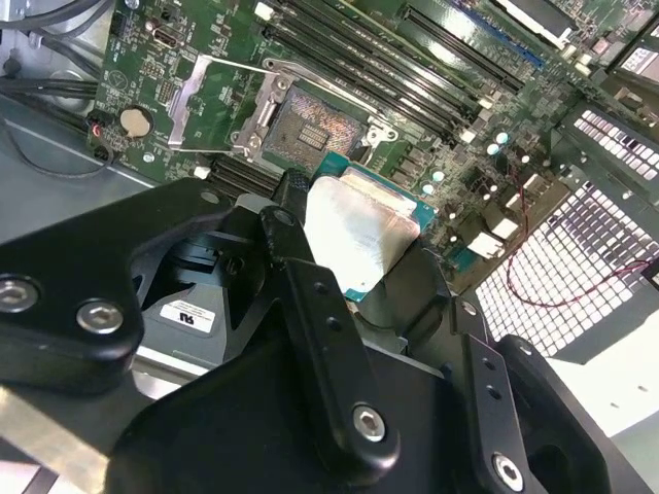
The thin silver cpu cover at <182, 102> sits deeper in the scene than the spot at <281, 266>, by 13.6 cm.
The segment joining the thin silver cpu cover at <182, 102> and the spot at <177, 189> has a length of 14.9 cm.
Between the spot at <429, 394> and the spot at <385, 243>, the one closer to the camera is the spot at <429, 394>.
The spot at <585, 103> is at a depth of 26.5 cm.
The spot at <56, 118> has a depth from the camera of 30.1 cm.
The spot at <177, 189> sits 9.9 cm from the camera.
